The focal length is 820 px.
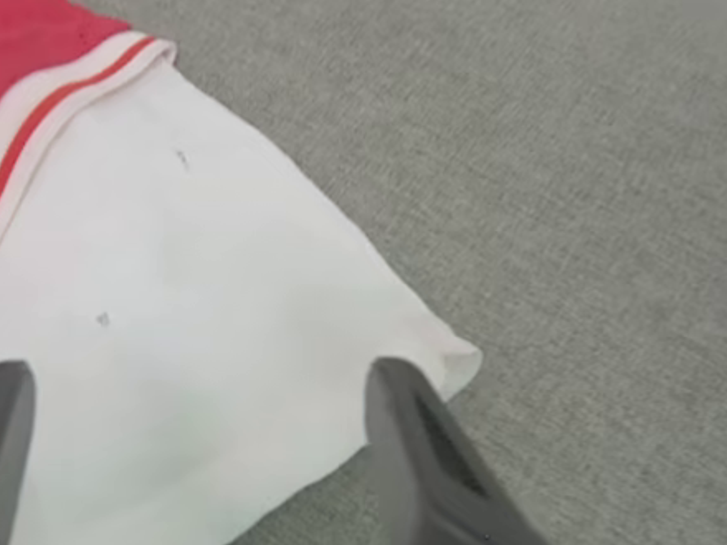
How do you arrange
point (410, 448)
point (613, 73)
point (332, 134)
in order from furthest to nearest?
point (613, 73)
point (332, 134)
point (410, 448)

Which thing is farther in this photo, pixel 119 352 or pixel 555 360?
pixel 555 360

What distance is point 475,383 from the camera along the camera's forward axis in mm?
204

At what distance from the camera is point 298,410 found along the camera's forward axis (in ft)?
0.62

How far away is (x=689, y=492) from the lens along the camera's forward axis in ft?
0.66

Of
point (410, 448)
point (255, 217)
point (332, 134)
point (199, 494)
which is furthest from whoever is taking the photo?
point (332, 134)

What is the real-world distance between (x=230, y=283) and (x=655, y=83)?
154mm

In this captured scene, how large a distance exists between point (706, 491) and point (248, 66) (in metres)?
0.16

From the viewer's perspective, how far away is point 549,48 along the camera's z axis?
0.27 meters

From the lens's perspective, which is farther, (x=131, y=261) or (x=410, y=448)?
(x=131, y=261)

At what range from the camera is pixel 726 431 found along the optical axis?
21.2 cm

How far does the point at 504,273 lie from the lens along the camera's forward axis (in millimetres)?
221

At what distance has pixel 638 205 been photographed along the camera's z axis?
24.2cm

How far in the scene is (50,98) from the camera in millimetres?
200

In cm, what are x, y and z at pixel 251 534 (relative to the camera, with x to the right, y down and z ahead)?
(-2.4, 5.6, 17.8)

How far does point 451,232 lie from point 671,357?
5.9 centimetres

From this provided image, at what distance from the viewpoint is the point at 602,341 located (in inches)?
8.54

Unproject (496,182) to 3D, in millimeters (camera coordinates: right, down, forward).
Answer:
(35, -24, 235)

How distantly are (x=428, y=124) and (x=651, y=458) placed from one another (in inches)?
4.02

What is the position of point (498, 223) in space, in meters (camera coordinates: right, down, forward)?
(0.034, -0.013, 0.228)

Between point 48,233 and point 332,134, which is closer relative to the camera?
point 48,233

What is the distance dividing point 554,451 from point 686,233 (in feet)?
0.25

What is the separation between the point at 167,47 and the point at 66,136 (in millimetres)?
44
